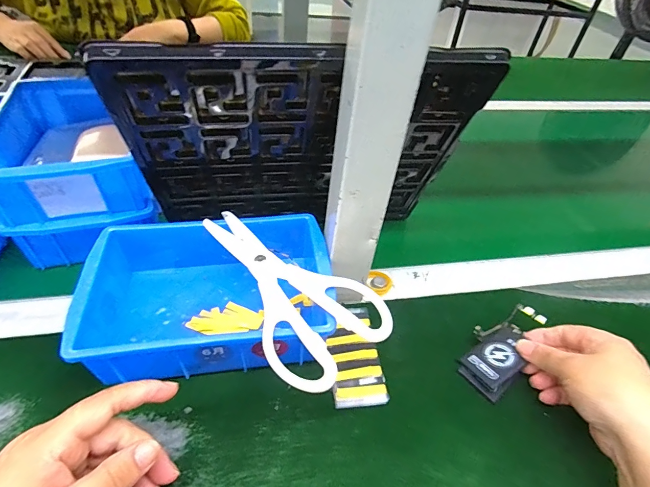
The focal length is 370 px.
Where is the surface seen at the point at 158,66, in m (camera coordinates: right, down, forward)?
(-0.107, -0.115, 0.241)

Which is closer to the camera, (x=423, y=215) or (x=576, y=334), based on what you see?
(x=576, y=334)

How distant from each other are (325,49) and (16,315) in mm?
362

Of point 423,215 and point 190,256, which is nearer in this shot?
point 190,256

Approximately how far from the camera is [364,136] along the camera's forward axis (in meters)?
0.251

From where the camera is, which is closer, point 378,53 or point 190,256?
point 378,53

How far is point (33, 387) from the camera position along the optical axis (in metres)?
0.303

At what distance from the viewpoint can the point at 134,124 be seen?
0.284 m

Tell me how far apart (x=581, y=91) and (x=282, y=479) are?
1.509m

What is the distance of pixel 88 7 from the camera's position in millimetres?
826

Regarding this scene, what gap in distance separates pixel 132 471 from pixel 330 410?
0.486 feet

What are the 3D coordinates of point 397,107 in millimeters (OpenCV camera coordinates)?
(47, -87, 238)

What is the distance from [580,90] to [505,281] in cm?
121.2

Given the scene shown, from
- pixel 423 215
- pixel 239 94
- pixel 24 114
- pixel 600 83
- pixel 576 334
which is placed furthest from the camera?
pixel 600 83

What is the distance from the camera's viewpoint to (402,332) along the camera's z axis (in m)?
0.362

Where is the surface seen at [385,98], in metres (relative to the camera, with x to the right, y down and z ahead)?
(0.037, -0.090, 0.233)

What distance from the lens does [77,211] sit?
1.170 ft

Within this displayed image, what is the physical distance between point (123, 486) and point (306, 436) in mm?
130

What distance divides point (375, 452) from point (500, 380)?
124 mm

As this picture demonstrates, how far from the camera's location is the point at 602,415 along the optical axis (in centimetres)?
25.2

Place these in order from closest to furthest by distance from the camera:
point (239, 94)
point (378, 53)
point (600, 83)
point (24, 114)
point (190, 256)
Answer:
point (378, 53)
point (239, 94)
point (190, 256)
point (24, 114)
point (600, 83)

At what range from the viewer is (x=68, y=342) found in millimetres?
262

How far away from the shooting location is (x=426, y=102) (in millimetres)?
307
